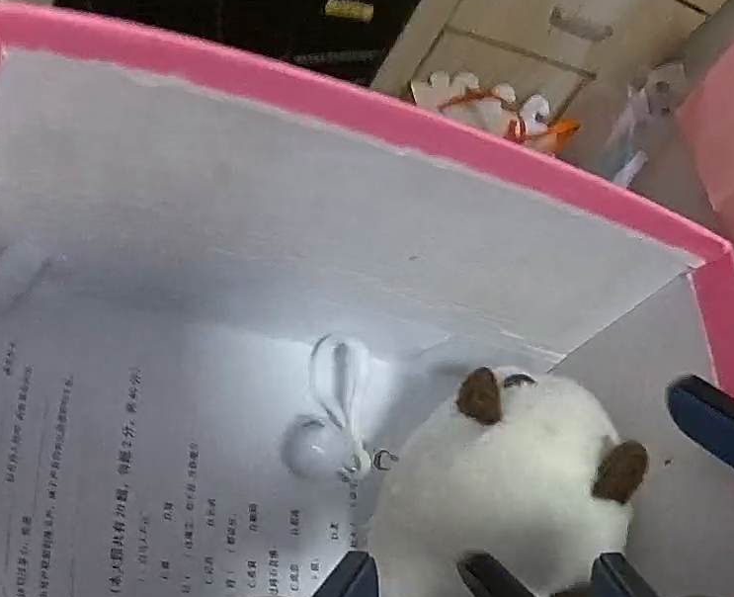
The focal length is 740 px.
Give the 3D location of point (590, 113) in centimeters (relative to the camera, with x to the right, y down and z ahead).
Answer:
(32.7, -28.7, 105.9)

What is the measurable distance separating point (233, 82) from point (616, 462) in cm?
13.5

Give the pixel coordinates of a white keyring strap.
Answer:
(336, 420)

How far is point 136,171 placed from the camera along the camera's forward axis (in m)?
0.181

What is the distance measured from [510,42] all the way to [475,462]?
941mm

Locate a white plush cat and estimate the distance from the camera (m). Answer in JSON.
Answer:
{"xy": [504, 499], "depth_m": 0.179}

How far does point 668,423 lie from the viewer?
20.1cm

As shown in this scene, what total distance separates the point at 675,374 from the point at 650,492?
0.119 ft

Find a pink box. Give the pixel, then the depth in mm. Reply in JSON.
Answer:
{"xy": [311, 84], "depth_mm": 161}

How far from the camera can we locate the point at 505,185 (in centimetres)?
18.7

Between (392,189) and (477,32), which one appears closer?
(392,189)

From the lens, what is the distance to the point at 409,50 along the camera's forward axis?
1015 millimetres

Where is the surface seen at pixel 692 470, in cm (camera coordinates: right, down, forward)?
(9.1, 4.8, 19.0)

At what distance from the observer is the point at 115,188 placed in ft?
0.610

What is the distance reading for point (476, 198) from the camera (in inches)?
7.53

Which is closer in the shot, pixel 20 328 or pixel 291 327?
pixel 20 328

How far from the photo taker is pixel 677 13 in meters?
0.956

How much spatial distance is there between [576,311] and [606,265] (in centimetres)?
2.3

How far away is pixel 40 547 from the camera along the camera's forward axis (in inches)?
7.15

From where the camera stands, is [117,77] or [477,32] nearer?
[117,77]
